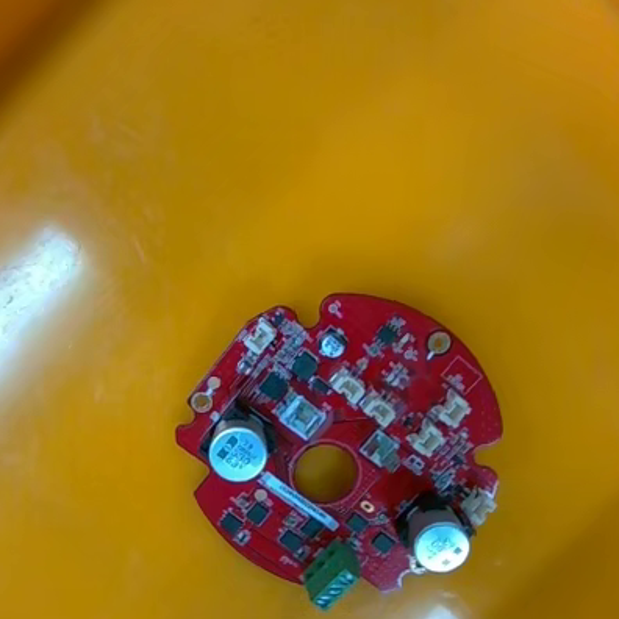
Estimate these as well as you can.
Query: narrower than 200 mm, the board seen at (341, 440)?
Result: Yes
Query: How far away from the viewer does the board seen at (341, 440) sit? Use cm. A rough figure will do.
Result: 18 cm
